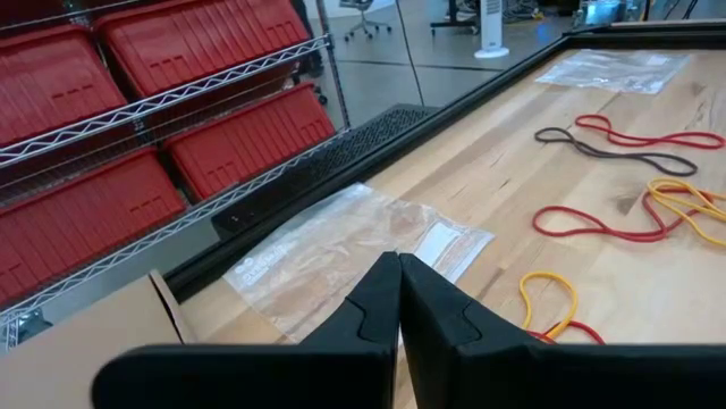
Input: To center the gripper on the cardboard box located at column 49, row 368, go left or right? Use a full sentence.
Output: With the gripper as reference, the cardboard box located at column 49, row 368 sits to the left.
Input: need the TCP aimed at the cardboard box located at column 49, row 368, camera frame up or down? Use a full sentence.
Output: In the wrist camera frame, the gripper points at the cardboard box located at column 49, row 368 by going down.
Input: Going 3 cm along the direction the fingers point: short of the cardboard box located at column 49, row 368 still? Yes or no?
Output: yes
